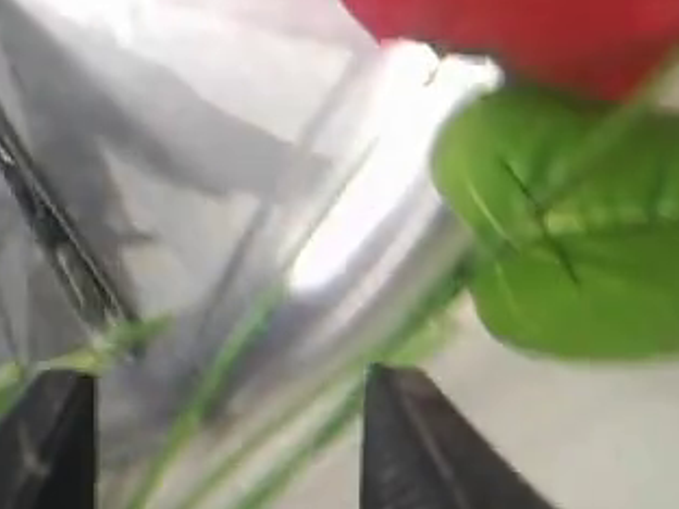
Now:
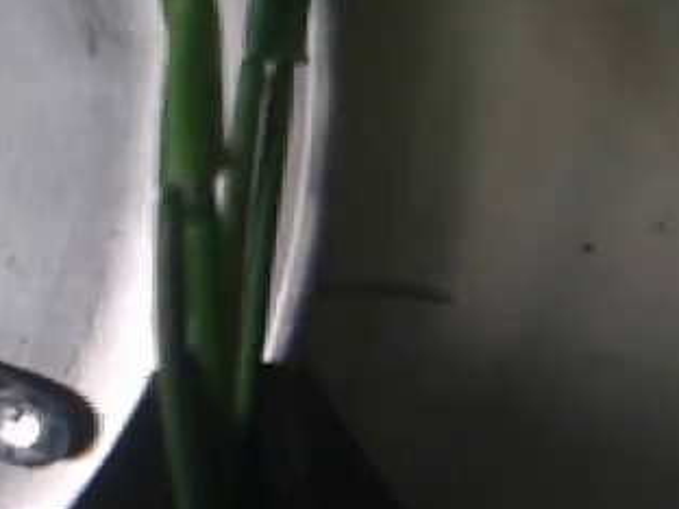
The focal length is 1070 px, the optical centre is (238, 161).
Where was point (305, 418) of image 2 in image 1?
on the gripper
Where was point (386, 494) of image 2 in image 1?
on the gripper
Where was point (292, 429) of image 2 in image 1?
on the gripper
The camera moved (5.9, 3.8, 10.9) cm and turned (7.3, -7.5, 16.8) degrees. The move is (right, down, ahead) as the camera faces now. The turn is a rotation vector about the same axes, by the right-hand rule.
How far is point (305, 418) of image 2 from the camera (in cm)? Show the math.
Same point in image 1: it moves with the camera, so can't triangulate
Estimated depth: about 10.2 cm
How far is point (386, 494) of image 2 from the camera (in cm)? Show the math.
Same point in image 1: it moves with the camera, so can't triangulate
Estimated depth: about 9.0 cm
